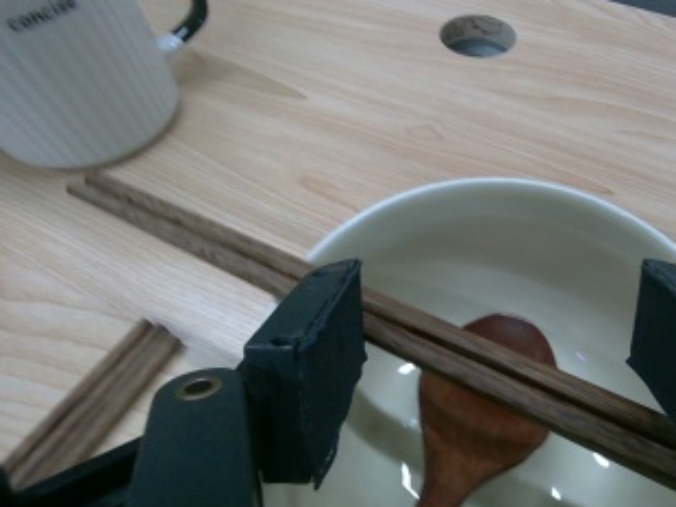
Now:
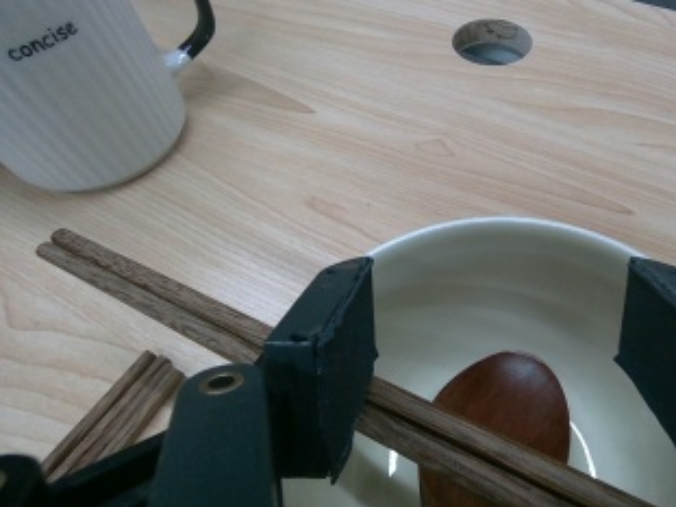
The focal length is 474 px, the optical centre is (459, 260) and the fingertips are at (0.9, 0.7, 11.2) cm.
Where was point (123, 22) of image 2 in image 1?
[122, 1]
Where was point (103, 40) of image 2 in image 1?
[102, 17]
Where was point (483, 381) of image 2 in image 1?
[476, 340]
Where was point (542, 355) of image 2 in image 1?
[533, 317]
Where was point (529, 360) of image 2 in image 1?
[520, 322]
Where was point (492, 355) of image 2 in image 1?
[483, 318]
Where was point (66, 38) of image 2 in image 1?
[67, 12]
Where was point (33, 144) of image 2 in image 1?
[28, 119]
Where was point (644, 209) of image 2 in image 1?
[623, 190]
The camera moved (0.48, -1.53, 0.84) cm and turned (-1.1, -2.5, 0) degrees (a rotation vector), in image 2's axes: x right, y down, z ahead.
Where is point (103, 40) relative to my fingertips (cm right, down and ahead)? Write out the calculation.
Same point in image 1: (102, 17)
Lens distortion: small
With the camera's turn undone = (102, 17) rotated by (1.1, 2.5, 0) degrees = (130, 13)
Disparity in x = 130 − 103 = 27 px
Pixels from centre = 130 − 459 = -329 px
Depth = (focal length × move right − pixels from centre × move ahead) ÷ disparity = (474 × 0.48 − (-329) × 0.84) ÷ 27 = (227.52 − (-276.36)) ÷ 27 = 503.88 ÷ 27 = 18.7 cm
Right of the camera ≈ -14.2 cm
Down from the camera ≈ -8.8 cm
From the fingertips = (right, down, depth) − fingertips = (-14.2, -8.8, 18.7) − (0.9, 0.7, 11.2) = (-15.1, -9.5, 7.5) cm
Between the fingers? no
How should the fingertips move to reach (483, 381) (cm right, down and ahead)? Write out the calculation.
Same point in image 1: (476, 340)
Lens distortion: small
With the camera's turn undone = (476, 340) rotated by (1.1, 2.5, 0) degrees = (497, 331)
Disparity in y = 331 − 381 = -50 px
Pixels from centre = 331 − 260 = 71 px
Depth = (focal length × move down − pixels from centre × move ahead) ÷ disparity = (474 × (-1.53) − 71 × 0.84) ÷ (-50) = (-725.22 − 59.64) ÷ (-50) = -784.86 ÷ (-50) = 15.7 cm
Right of the camera = (x − centre x) × depth ÷ focal length = (483 − 459) × 15.7 ÷ 474 = 0.8 cm
Down from the camera = (y − centre y) × depth ÷ focal length = (381 − 260) × 15.7 ÷ 474 = 4.0 cm
From the fingertips = (right, down, depth) − fingertips = (0.8, 4.0, 15.7) − (0.9, 0.7, 11.2) = (-0.1, 3.3, 4.5) cm
Between the fingers? no
